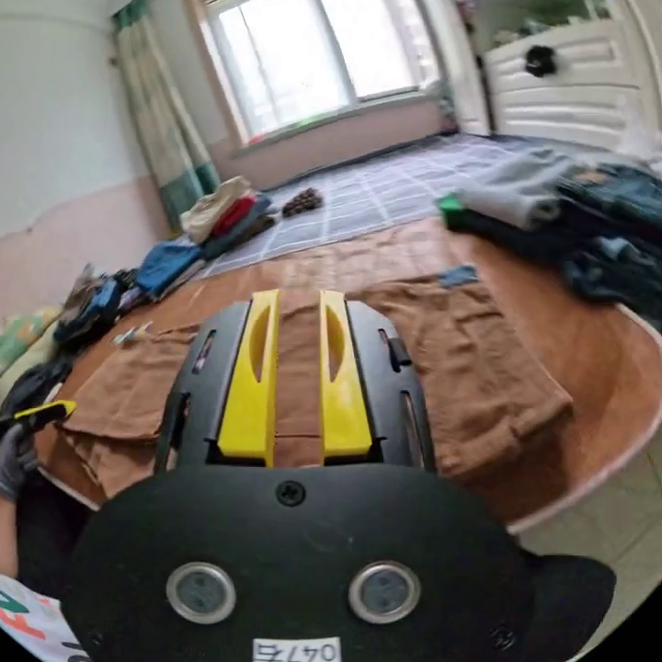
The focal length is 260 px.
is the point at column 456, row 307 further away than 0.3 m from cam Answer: Yes.
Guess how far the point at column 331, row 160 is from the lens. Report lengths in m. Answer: 2.41 m.
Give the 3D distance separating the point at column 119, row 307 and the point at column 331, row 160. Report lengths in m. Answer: 2.49 m.
